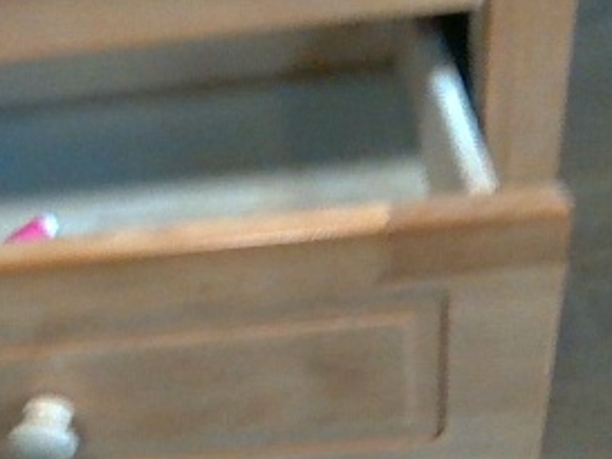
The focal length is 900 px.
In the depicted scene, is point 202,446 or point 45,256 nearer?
point 45,256

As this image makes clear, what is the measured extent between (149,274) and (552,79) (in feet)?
0.690

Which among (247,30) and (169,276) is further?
(247,30)

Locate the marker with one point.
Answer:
(32, 229)

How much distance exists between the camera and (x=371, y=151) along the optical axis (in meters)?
0.503

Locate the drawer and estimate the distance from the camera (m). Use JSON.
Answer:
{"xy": [173, 345], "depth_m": 0.315}

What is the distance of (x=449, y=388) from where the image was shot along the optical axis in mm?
335

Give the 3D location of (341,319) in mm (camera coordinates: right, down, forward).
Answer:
(12, 31, 310)

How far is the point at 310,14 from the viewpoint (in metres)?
0.375

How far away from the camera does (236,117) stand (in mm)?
544

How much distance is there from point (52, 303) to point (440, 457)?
0.166m

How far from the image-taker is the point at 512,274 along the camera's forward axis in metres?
0.301

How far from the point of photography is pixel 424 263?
0.973 feet

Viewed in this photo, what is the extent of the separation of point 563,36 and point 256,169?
18.4cm

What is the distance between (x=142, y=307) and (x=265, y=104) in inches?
10.66

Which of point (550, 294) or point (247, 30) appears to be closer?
point (550, 294)

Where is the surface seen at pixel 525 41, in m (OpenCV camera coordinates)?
(0.093, -0.081, 0.391)

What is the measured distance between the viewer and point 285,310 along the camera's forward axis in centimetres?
30.7

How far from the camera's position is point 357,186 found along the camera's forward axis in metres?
0.479
